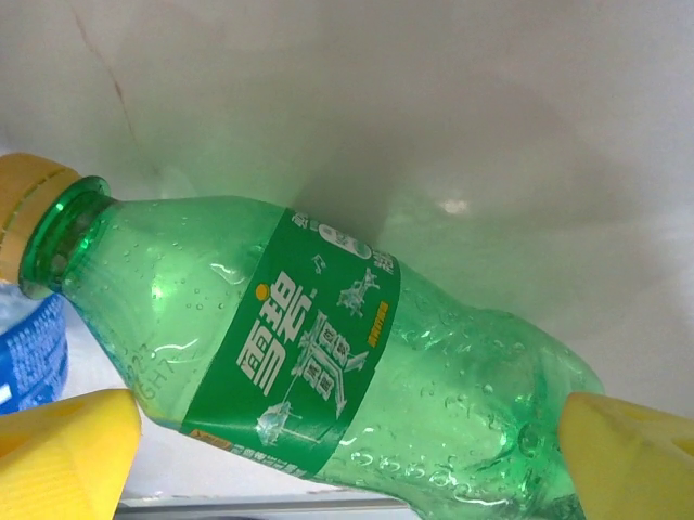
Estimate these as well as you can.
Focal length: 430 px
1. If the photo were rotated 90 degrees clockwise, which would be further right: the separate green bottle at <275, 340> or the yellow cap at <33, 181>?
the yellow cap
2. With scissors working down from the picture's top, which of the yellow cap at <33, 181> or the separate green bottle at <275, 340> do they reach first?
the yellow cap
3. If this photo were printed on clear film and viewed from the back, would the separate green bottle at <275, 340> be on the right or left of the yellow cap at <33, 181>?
left
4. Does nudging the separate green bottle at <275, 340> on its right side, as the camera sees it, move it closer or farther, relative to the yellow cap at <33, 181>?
closer
